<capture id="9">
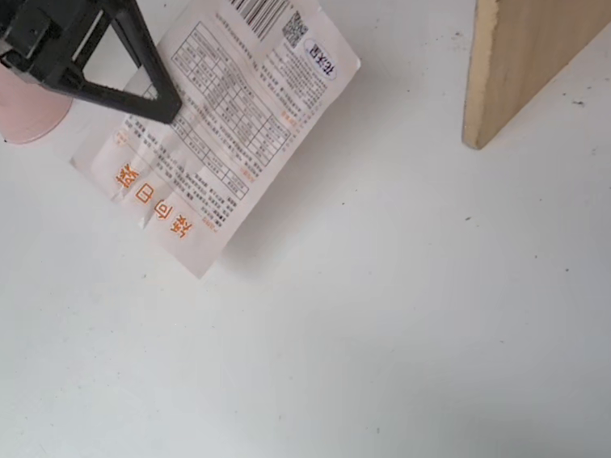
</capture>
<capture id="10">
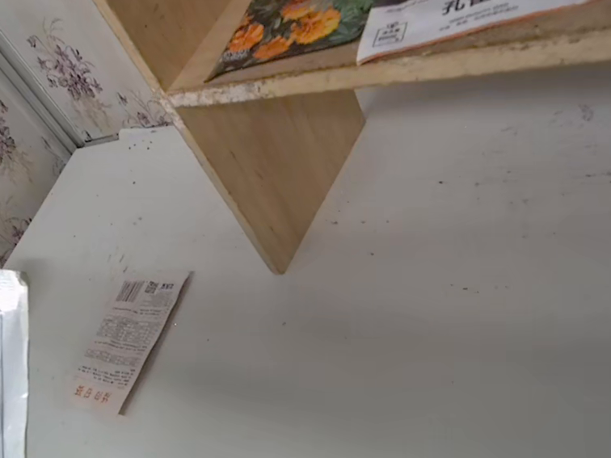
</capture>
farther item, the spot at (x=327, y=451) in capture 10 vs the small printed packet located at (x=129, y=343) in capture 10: the small printed packet located at (x=129, y=343) in capture 10
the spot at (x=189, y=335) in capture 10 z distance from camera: 539 millimeters
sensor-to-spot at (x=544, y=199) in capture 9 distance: 404 millimeters
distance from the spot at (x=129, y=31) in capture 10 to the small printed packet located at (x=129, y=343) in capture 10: 319 millimeters
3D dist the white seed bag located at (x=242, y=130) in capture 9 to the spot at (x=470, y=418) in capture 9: 200 millimeters
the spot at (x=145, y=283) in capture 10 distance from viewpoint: 615 millimeters
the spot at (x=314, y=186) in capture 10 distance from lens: 574 millimeters
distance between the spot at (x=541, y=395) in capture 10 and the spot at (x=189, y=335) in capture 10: 296 millimeters
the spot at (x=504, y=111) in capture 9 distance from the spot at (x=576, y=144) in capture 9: 47 millimeters
